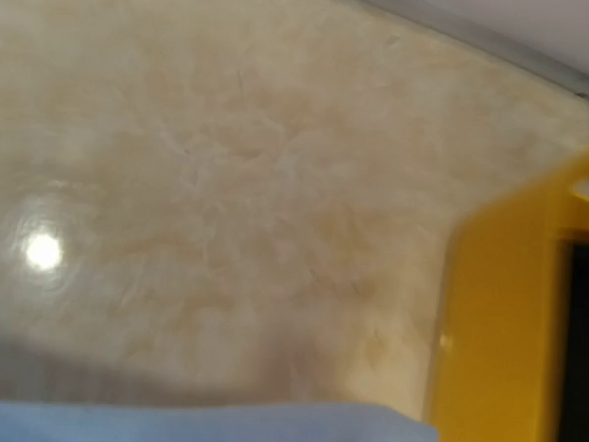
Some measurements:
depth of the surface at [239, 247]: 28.7 cm
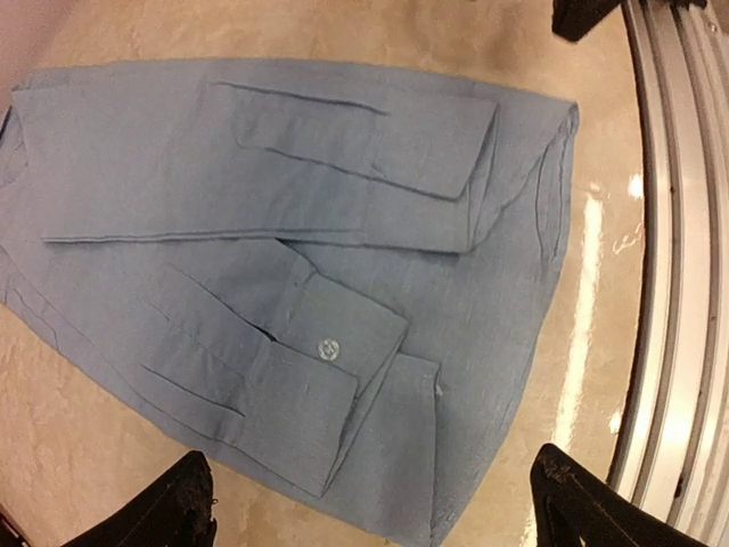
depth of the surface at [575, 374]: 18.2 cm
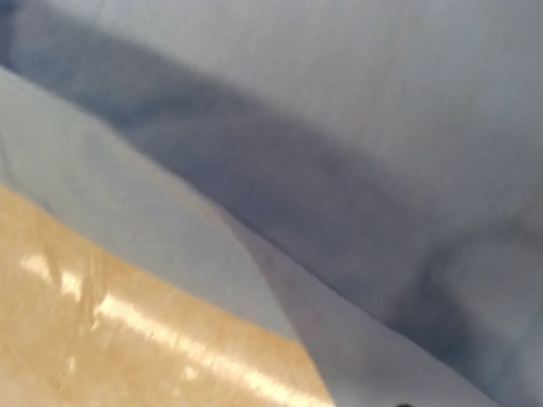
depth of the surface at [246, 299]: 20.4 cm
